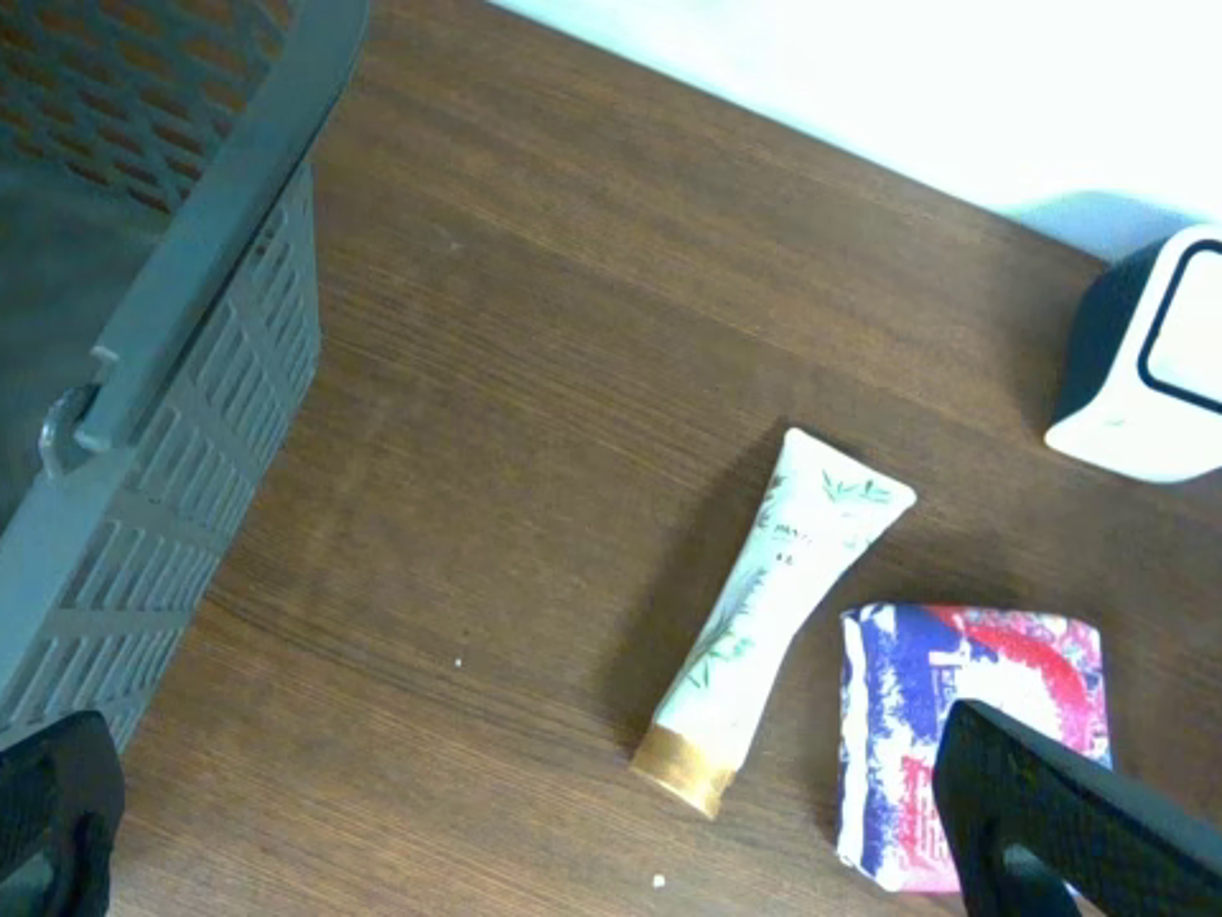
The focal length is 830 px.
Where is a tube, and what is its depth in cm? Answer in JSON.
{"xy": [833, 500], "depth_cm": 45.6}
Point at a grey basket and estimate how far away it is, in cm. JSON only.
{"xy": [19, 268], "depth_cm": 46.1}
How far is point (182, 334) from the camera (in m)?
0.200
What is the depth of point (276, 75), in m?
0.215
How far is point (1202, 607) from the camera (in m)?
0.492
